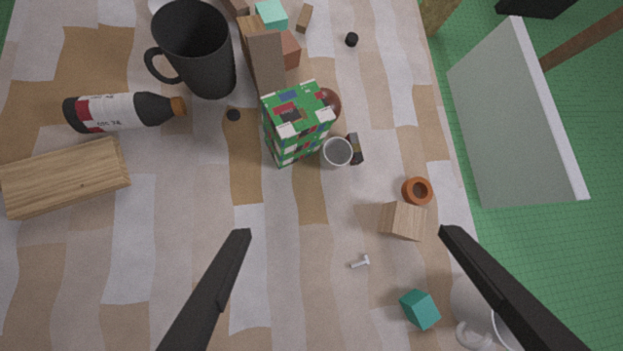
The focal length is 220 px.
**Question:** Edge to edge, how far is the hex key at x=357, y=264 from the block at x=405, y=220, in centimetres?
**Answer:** about 4.1 centimeters

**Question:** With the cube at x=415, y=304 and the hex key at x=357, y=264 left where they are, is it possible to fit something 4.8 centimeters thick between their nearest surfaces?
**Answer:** yes

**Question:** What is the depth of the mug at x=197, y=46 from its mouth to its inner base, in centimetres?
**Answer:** about 10.3 centimeters

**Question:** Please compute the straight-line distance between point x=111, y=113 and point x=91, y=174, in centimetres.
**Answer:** about 9.2 centimeters

